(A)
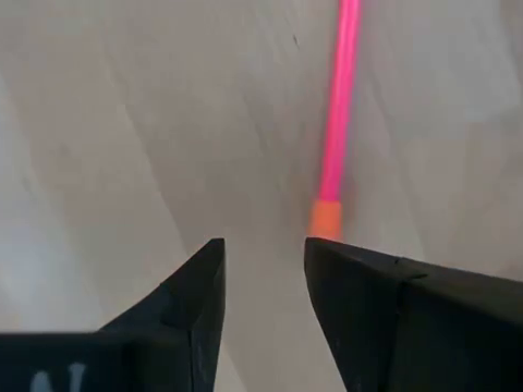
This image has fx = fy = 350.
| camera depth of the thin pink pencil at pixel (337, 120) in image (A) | 13.8 cm |
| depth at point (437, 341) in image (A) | 5.3 cm |
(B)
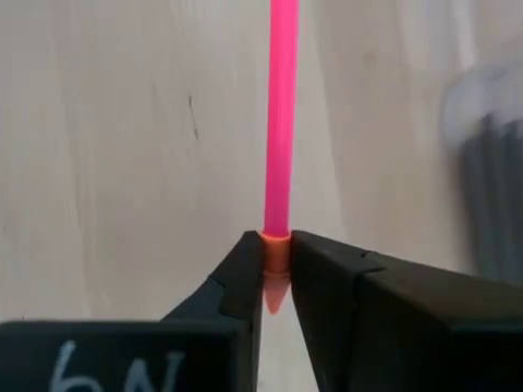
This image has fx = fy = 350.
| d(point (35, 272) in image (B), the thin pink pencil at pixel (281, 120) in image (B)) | 15.8 cm |
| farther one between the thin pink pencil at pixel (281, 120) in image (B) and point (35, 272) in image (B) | Point (35, 272) in image (B) |
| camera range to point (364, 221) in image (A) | 14.7 cm |
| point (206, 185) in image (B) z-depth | 18.6 cm |
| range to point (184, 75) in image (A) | 14.2 cm |
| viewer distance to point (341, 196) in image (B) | 19.6 cm |
